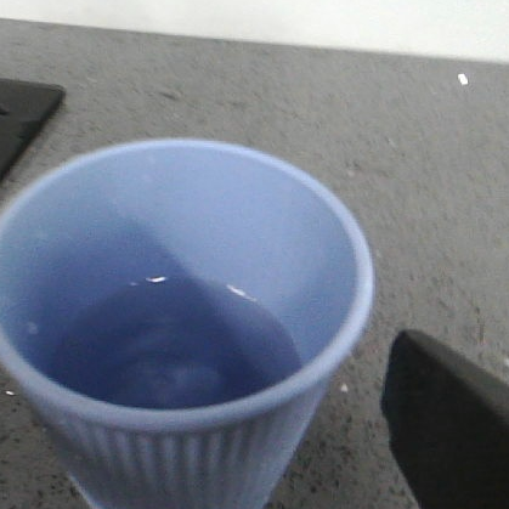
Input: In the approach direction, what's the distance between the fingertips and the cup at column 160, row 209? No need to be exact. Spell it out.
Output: Sixty-two millimetres
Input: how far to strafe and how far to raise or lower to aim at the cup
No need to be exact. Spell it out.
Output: Two millimetres to the left; thirteen millimetres up
